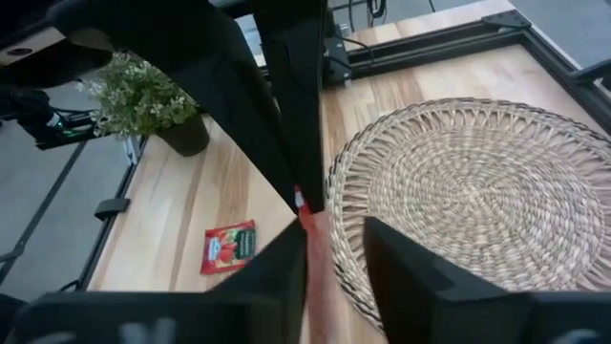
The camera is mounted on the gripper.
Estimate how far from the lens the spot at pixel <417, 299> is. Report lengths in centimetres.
about 7 centimetres
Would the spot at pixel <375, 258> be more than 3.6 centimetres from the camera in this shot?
yes
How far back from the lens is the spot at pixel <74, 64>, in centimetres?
about 12 centimetres
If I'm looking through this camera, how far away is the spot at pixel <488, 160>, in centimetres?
about 39 centimetres
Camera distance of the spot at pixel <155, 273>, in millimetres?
about 414 millimetres
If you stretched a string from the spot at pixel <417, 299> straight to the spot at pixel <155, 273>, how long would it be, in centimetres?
about 43 centimetres
